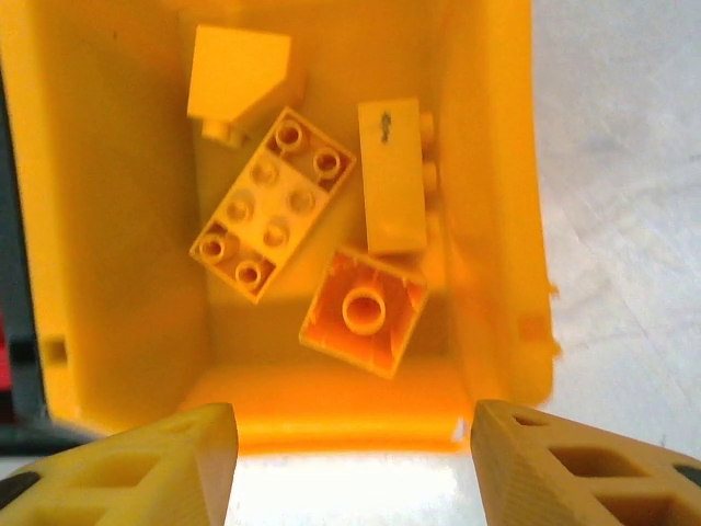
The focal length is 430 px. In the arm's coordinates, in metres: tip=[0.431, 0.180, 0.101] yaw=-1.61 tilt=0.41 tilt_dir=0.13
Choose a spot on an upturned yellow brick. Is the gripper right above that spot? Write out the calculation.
Upturned yellow brick: pixel (363, 311)
Going straight down, the gripper lands at: (361, 370)
Gap right in the image ~ 0.000 m
Gap up in the image ~ 0.018 m
Image right, in the arm's axes = (cos(yaw), sin(yaw)) = (cos(-1.61), sin(-1.61)) = (-0.039, -0.999)
Image up, in the arm's axes = (-sin(yaw), cos(yaw)) = (0.999, -0.039)
Move = gap right * image right + gap up * image up = 0.000 * (-0.039, -0.999) + 0.018 * (0.999, -0.039) = (0.018, -0.001) m
Target = tip + move = (0.431, 0.180) + (0.018, -0.001) = (0.449, 0.179) m
Distance to move = sqrt(0.018**2 + (-0.001)**2) = 0.018 m
Lined up (within 0.02 m)? 0.018 < 0.02, so yes
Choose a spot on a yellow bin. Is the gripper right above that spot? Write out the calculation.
Yellow bin: pixel (489, 164)
Going straight down, the gripper lands at: (361, 370)
Gap right in the image ~ 0.032 m
Gap up in the image ~ 0.057 m
Image right, in the arm's axes = (cos(yaw), sin(yaw)) = (cos(-1.61), sin(-1.61)) = (-0.039, -0.999)
Image up, in the arm's axes = (-sin(yaw), cos(yaw)) = (0.999, -0.039)
Move = gap right * image right + gap up * image up = 0.032 * (-0.039, -0.999) + 0.057 * (0.999, -0.039) = (0.056, -0.034) m
Target = tip + move = (0.431, 0.180) + (0.056, -0.034) = (0.487, 0.146) m
Distance to move = sqrt(0.056**2 + (-0.034)**2) = 0.066 m
Lined up (within 0.02 m)? 0.066 >= 0.02, so no
